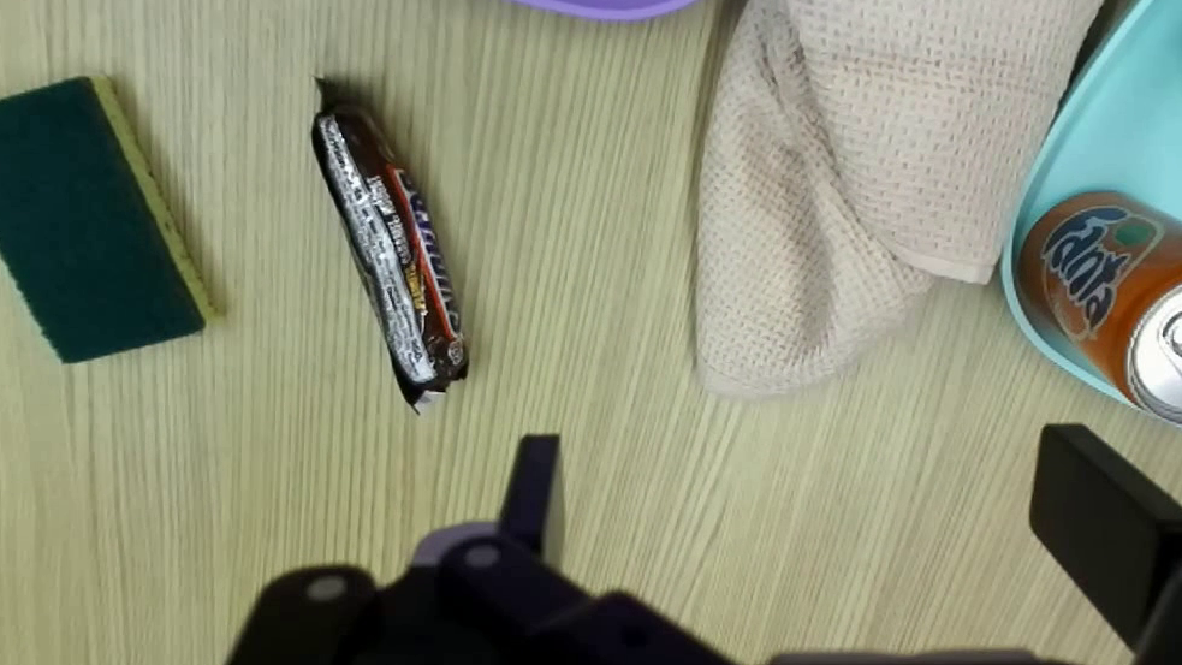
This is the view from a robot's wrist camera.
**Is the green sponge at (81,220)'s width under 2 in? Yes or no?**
no

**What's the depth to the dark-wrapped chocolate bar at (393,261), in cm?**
approximately 36.1 cm

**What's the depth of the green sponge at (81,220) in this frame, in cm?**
approximately 36.2 cm

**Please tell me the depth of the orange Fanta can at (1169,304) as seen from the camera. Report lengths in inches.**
approximately 10.7 in

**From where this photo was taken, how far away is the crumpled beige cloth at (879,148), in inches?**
approximately 11.6 in

